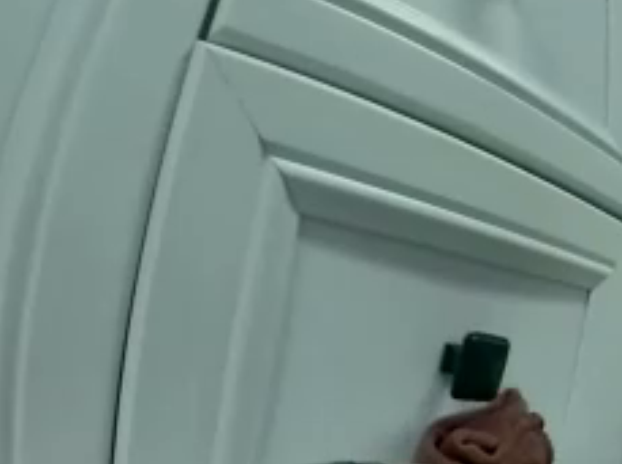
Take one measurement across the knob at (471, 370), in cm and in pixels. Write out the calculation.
True span ≈ 3.1 cm
Opposite edges: (465, 399), (480, 332)
Apparent span = √((480 − 465)² + (399 − 332)²) = 69 px
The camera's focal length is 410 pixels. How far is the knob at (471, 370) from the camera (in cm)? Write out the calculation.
Distance from the camera = focal length × true span ÷ apparent span = 410 × 3.1 ÷ 69 = 18.4 cm
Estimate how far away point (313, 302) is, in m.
0.155
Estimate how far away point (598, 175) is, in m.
0.231
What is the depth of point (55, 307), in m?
0.112
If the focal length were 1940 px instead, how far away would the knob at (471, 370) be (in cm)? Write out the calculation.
Distance from the camera = focal length × true span ÷ apparent span = 1940 × 3.1 ÷ 69 = 87.2 cm
